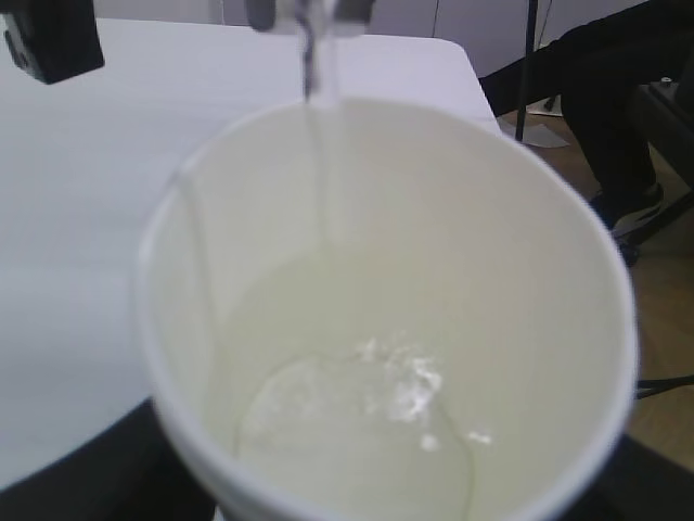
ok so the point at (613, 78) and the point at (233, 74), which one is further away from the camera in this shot point at (613, 78)
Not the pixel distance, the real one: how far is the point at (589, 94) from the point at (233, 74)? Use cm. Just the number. 106
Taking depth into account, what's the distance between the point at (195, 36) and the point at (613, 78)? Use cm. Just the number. 103
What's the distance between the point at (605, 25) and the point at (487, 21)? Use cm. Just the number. 67
